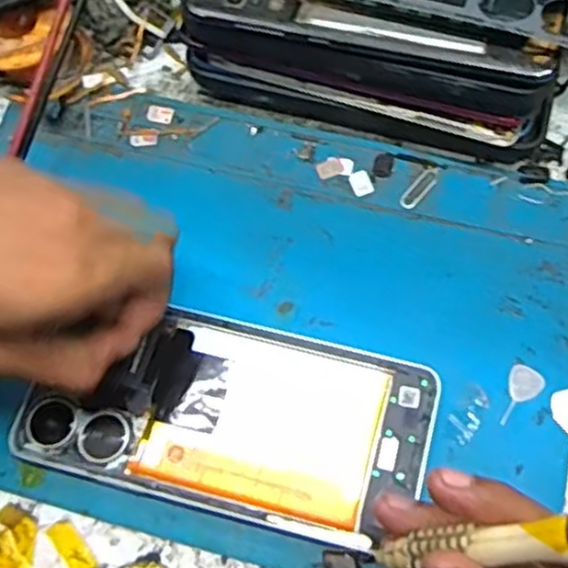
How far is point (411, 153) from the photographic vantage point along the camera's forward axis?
0.346m

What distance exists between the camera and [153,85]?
376 millimetres

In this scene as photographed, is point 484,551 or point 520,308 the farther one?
point 520,308

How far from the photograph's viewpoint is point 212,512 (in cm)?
28.5

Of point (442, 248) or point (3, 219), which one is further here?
point (442, 248)

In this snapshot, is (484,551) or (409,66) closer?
(484,551)

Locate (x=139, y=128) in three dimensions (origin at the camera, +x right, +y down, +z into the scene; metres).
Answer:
(-0.072, -0.078, 0.364)

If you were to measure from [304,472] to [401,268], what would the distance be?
0.102 metres

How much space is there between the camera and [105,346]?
270 millimetres

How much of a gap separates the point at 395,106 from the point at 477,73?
4.7 cm

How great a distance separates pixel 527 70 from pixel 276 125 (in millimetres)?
131

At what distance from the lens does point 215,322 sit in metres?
0.315

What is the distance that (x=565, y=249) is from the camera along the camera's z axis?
12.63 inches

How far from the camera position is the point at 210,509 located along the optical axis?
11.24 inches

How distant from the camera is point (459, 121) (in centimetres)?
31.2

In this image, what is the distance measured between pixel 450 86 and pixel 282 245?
0.105 metres

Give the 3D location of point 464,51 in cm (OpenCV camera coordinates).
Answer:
(7.2, -9.3, 27.9)

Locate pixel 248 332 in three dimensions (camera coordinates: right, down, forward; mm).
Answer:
(-15, 21, 312)

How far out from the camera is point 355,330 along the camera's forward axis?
0.315m

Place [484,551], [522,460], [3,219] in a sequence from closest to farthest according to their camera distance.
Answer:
[484,551]
[3,219]
[522,460]

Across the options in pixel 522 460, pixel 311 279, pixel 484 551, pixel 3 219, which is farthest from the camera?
pixel 311 279

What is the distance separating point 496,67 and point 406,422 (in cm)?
14.7

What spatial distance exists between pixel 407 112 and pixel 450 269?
7.4 centimetres
